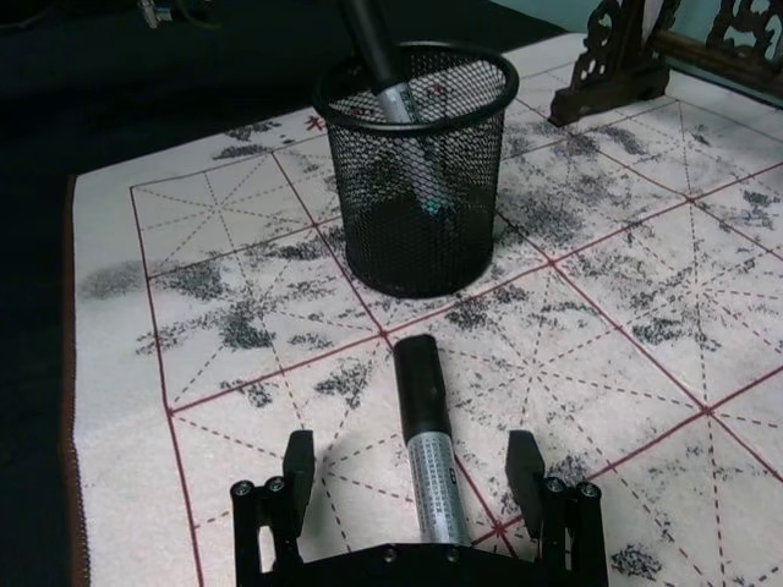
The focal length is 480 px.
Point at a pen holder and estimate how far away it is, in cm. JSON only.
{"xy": [417, 182], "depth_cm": 20.1}
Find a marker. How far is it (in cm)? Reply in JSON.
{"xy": [417, 366], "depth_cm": 19.7}
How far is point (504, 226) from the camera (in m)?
0.28
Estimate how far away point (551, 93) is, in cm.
39.3
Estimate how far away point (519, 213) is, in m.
0.29
